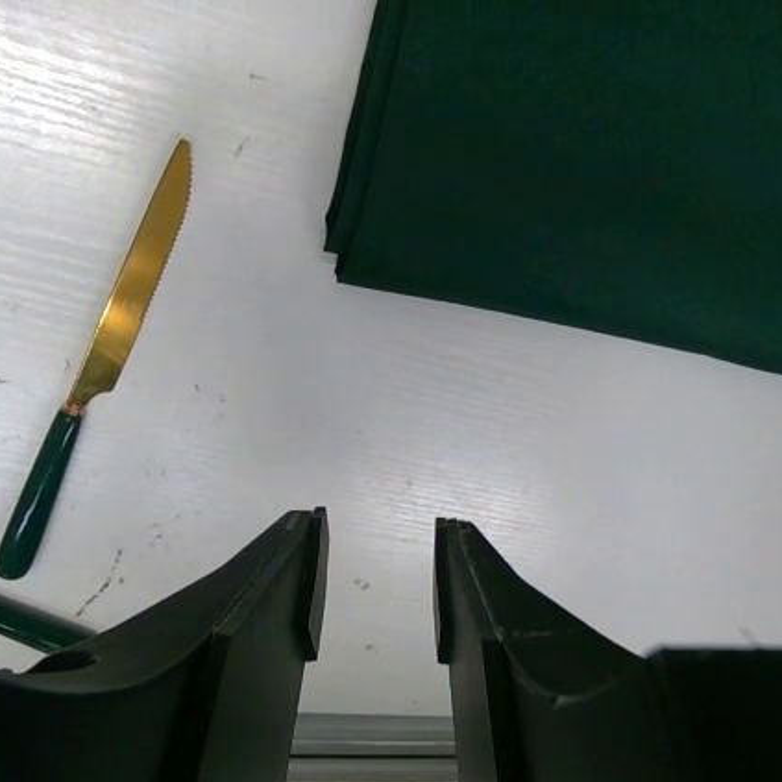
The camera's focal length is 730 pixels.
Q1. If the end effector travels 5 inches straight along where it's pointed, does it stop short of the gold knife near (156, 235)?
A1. Yep

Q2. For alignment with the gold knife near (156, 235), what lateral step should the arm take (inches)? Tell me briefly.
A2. 3.6 inches left, roughly.

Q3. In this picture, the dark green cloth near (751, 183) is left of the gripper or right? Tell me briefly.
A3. Should be right.

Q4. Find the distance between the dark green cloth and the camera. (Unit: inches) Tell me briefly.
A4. About 13.1 inches.

